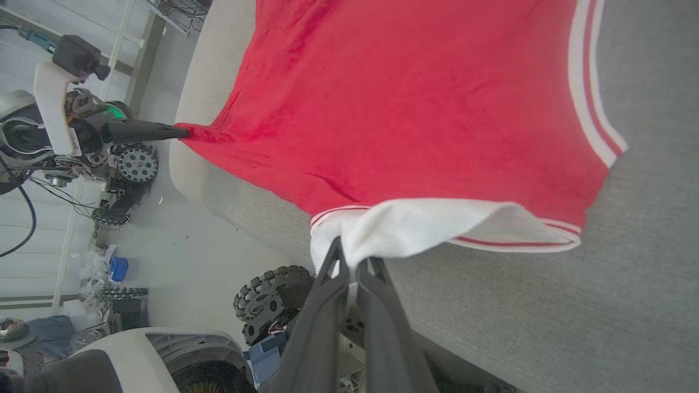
excess range of the point at (x=118, y=238) relative to the point at (x=371, y=125): 159 centimetres.
excess range of the point at (x=75, y=285) relative to the point at (x=593, y=148): 175 centimetres.
excess range of the point at (x=476, y=268) relative to the point at (x=556, y=190): 3 centimetres.
depth reading for the point at (x=549, y=359): 16 centimetres.
